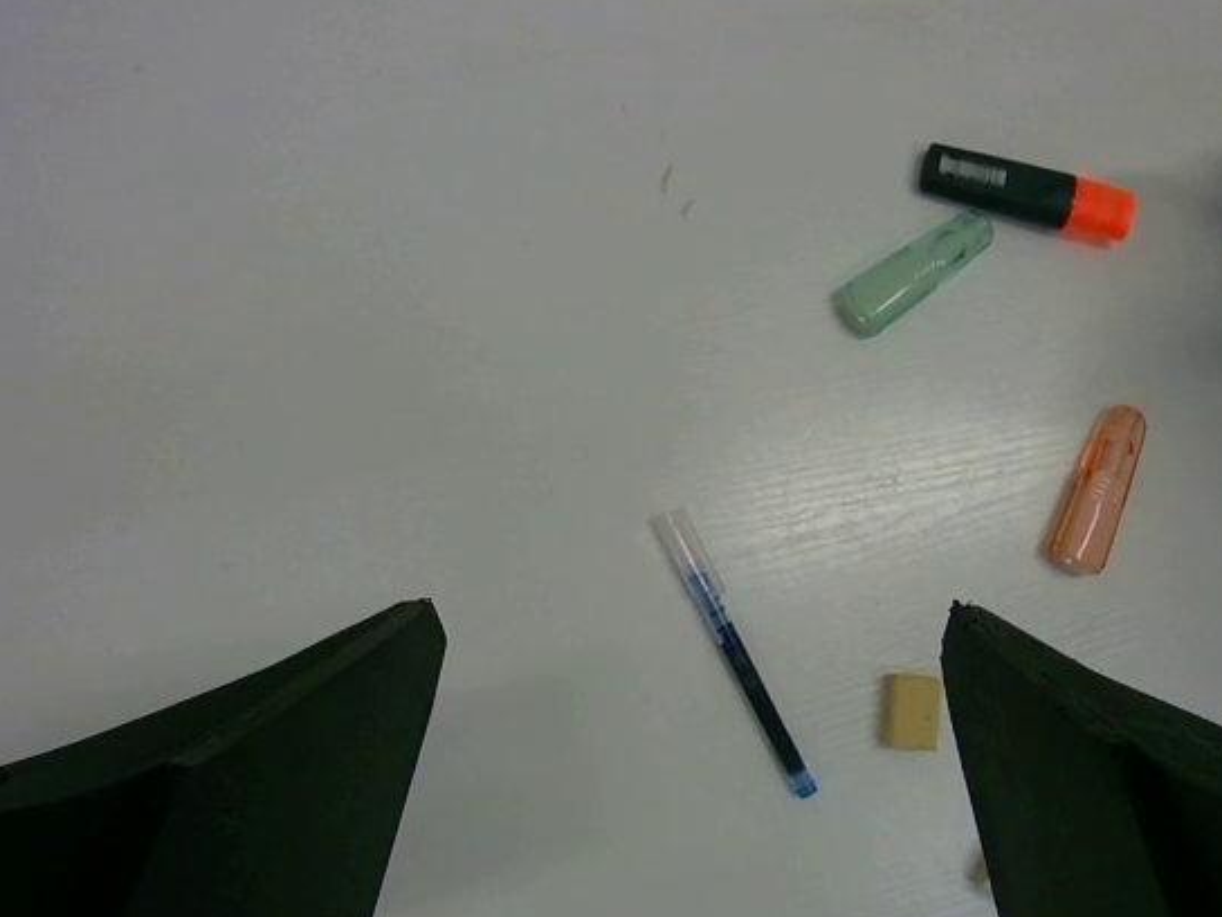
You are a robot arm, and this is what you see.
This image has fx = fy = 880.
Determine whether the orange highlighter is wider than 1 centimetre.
Yes.
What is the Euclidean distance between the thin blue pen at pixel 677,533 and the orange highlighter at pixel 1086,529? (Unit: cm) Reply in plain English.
It comes to 19.2 centimetres.
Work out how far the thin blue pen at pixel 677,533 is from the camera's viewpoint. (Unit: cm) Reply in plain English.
Roughly 39.7 centimetres from the viewpoint.
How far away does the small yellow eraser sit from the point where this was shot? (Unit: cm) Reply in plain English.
Roughly 39.7 centimetres.
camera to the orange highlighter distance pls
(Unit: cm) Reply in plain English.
The orange highlighter sits about 41.4 centimetres away.
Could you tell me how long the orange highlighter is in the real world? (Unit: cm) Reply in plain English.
Looks like 8.8 centimetres.
